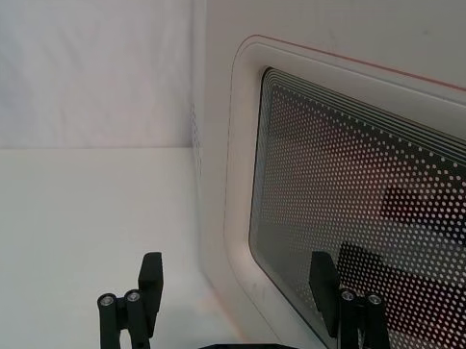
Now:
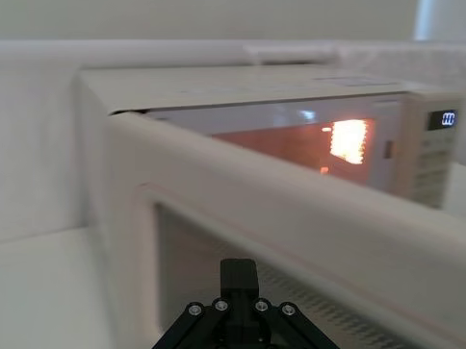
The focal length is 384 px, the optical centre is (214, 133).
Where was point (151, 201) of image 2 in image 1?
[256, 65]
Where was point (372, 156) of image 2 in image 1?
out of view
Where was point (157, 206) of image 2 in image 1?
[262, 71]
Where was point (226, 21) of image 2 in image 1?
out of view
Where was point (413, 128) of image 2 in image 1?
out of view
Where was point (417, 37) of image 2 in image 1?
out of view
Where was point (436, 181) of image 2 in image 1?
out of view
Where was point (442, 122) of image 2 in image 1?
out of view
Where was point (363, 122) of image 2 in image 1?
out of view
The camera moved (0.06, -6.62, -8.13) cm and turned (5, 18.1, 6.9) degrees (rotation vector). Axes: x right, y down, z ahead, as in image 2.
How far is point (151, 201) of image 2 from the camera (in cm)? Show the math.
In image 1: (256, 65)
Lens distortion: small
With the camera's turn undone = (256, 65) rotated by (-5, -18.1, -6.9) degrees = (127, 101)
Parallax in y = 101 - 201 = -100 px
Pixels from centre = 101 - 133 = -32 px
Depth = (focal length * move down - pixels from centre * move ahead) / parallax = (384 * (-6.62) - (-32) * (-8.13)) / (-100) = (-2542.08 - 260.16) / (-100) = -2802.24 / (-100) = 28.0 cm
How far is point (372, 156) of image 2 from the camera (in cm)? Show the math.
In image 1: out of view, so can't triangulate
Estimated depth: about 43.2 cm
